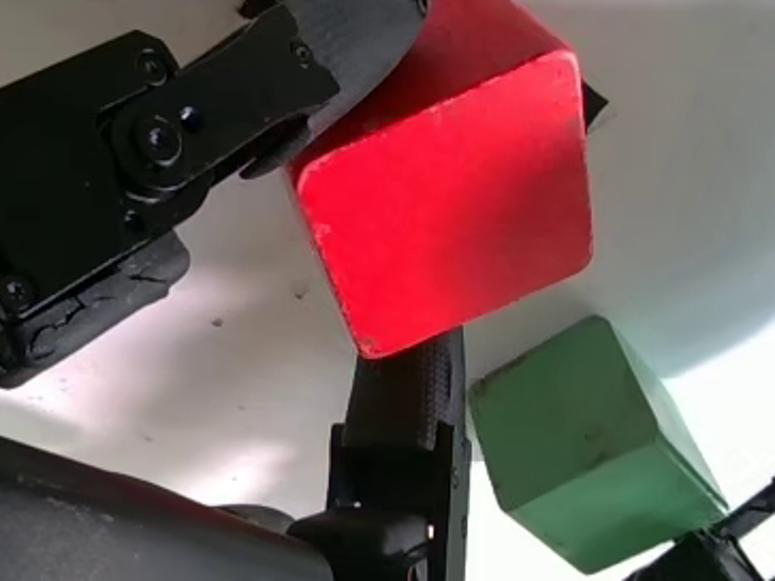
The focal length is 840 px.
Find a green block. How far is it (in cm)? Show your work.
Location: (596, 441)
Edge pixels: (532, 349), (638, 552)
Apparent size = √((638 - 532)² + (552 - 349)²) = 229 px
Physical size ≈ 6.3 cm
Distance from the camera = focal length × physical size / apparent size = 840 × 6.3 / 229 = 23.1 cm
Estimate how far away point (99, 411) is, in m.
0.255
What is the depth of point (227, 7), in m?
0.173
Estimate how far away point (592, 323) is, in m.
0.228
